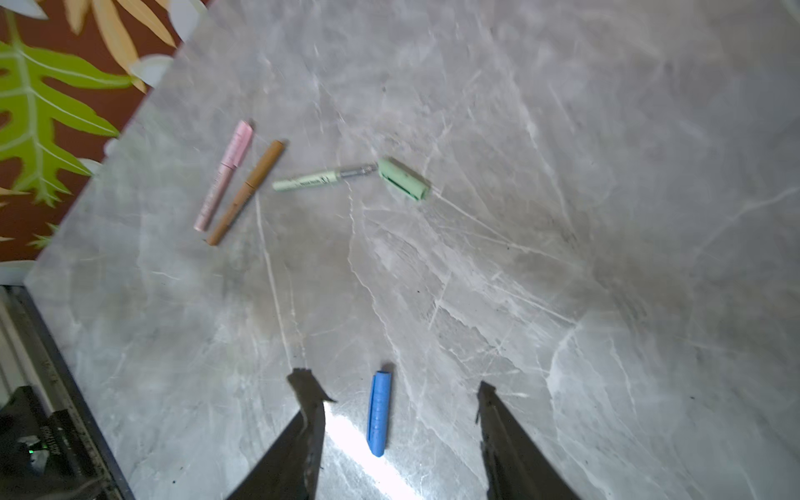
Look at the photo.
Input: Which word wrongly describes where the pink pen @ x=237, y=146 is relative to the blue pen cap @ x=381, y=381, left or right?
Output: right
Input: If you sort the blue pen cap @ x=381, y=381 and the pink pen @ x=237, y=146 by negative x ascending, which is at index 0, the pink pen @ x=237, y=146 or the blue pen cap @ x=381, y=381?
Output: the blue pen cap
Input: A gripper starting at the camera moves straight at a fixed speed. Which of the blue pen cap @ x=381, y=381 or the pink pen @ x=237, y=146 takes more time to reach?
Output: the pink pen
